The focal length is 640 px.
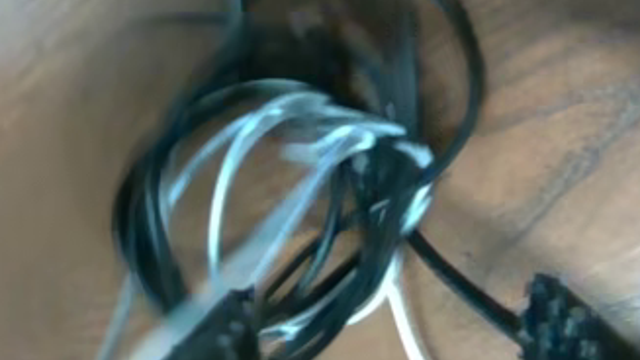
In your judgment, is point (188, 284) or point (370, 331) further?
point (188, 284)

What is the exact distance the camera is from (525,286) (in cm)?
21.2

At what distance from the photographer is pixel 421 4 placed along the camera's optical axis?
0.228 metres

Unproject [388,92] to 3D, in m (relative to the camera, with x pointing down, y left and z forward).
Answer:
(-0.033, -0.027, 0.241)

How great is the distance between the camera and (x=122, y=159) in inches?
15.26

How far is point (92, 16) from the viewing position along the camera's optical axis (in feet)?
1.318

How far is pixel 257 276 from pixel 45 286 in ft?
0.832

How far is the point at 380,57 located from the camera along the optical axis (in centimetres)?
24.3

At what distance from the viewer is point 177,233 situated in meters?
0.345

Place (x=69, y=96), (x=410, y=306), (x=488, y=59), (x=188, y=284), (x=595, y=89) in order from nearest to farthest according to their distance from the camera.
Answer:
(x=595, y=89) < (x=488, y=59) < (x=410, y=306) < (x=188, y=284) < (x=69, y=96)

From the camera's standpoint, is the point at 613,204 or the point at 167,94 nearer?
the point at 613,204

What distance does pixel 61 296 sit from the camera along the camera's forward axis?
461 mm

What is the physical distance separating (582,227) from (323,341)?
0.373ft

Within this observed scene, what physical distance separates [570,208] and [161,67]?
237 mm

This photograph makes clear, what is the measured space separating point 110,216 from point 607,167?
305mm

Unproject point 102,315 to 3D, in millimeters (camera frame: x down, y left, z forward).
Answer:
(83, 134, 419)

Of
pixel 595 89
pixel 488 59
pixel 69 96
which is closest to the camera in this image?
pixel 595 89

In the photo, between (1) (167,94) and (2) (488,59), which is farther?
(1) (167,94)

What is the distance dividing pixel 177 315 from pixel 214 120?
102 mm

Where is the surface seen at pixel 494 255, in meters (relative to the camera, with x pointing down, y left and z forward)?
(0.026, -0.061, 0.219)

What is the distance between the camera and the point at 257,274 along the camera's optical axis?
28.9 centimetres

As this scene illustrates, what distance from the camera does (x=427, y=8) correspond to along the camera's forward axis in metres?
0.226

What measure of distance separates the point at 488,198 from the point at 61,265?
1.109ft
